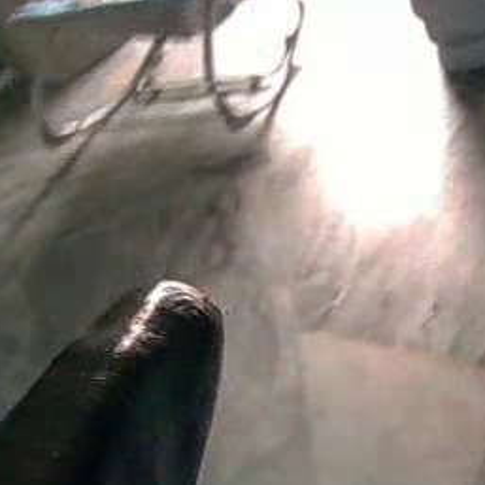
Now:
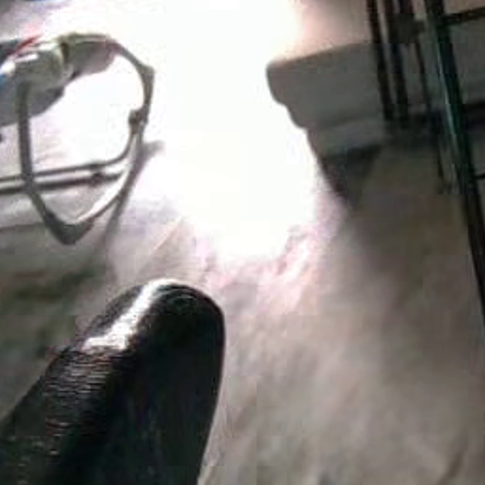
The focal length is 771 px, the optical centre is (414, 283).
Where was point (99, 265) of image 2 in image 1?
[256, 150]
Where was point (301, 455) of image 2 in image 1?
[418, 287]
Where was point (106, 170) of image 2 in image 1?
[261, 82]
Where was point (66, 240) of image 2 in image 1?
[232, 129]
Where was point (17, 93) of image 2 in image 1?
[204, 2]
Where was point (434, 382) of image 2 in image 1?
out of view
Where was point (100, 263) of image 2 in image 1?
[258, 148]
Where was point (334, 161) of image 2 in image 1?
[461, 75]
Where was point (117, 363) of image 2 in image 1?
on the gripper
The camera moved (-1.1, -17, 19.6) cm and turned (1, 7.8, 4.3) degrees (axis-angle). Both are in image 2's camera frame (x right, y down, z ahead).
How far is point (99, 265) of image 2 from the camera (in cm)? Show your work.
In image 1: (256, 150)
Lens distortion: small
Without the rotation = (256, 150) rotated by (-1, -7.8, -4.3) degrees = (134, 176)
Shift in y = 176 - 265 = -89 px
Pixels from centre = 176 - 283 = -107 px
Depth = (focal length × move down - pixels from centre × move ahead) / shift = (771 × (-17) - (-107) × 19.6) / (-89) = (-13107 - (-2097.2)) / (-89) = -11009.8 / (-89) = 123.7 cm
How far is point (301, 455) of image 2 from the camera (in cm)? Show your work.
In image 1: (418, 287)
Lens distortion: small
Without the rotation = (418, 287) rotated by (-1, -7.8, -4.3) degrees = (313, 304)
Shift in y = 304 - 455 = -151 px
Pixels from centre = 304 - 283 = 21 px
Depth = (focal length × move down - pixels from centre × move ahead) / shift = (771 × (-17) - 21 × 19.6) / (-151) = (-13107 - 411.6) / (-151) = -13518.6 / (-151) = 89.5 cm
